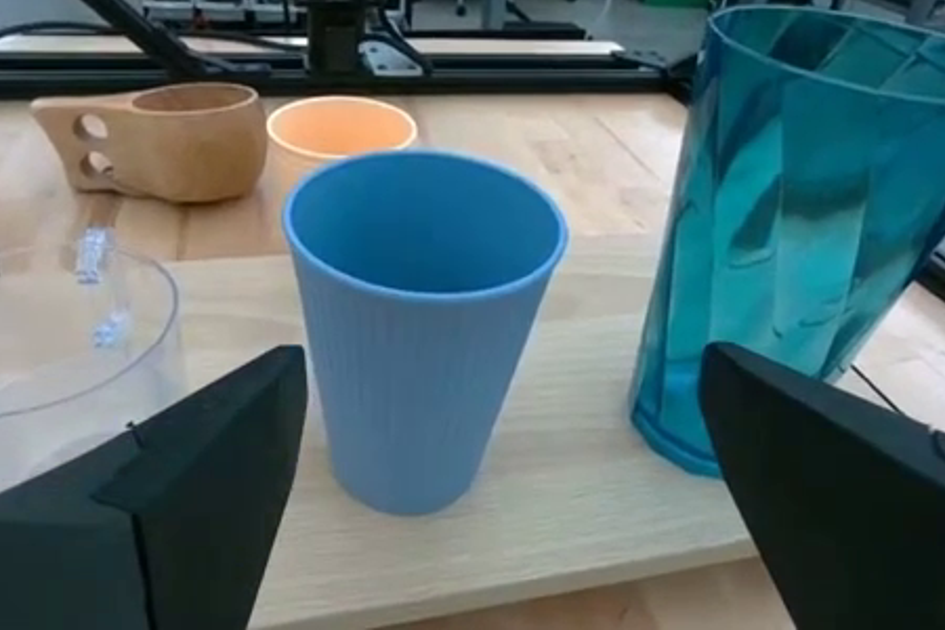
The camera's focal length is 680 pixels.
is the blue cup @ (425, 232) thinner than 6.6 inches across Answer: yes
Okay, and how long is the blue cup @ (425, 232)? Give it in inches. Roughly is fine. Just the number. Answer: 5
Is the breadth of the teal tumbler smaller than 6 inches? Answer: yes
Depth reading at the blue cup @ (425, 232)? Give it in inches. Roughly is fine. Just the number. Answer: 10
